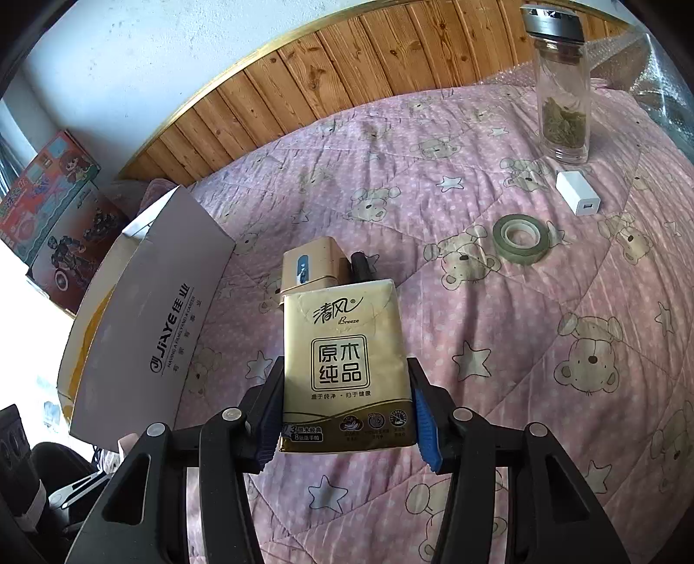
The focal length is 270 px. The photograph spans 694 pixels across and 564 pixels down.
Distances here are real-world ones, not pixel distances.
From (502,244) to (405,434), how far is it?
165 mm

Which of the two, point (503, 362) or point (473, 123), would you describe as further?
point (473, 123)

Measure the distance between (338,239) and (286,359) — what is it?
0.18 metres

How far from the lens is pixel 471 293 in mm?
179

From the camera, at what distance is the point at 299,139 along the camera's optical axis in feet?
1.60

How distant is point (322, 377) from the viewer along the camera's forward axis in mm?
101

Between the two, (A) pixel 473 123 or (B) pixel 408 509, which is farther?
(A) pixel 473 123

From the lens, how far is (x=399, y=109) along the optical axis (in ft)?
1.31

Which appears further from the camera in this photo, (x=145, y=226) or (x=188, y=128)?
(x=188, y=128)

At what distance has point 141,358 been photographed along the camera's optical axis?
0.20m

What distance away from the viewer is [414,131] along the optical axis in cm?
33.5

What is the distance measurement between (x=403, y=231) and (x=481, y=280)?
8.9 cm

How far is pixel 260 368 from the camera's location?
22.0cm

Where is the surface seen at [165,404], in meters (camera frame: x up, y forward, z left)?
(-0.117, 0.219, 0.195)

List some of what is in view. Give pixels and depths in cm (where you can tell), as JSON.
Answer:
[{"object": "glass jar", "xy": [561, 87]}, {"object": "box", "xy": [147, 330], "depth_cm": 21.3}, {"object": "gold tissue pack", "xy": [344, 360], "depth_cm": 10.4}, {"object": "white charger", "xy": [579, 198]}, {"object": "tape roll", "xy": [520, 237], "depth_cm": 18.0}]

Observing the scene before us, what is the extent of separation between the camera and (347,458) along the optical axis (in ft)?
0.50

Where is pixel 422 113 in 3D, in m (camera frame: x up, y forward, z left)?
(0.309, 0.366, -0.128)

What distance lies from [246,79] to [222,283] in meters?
0.49
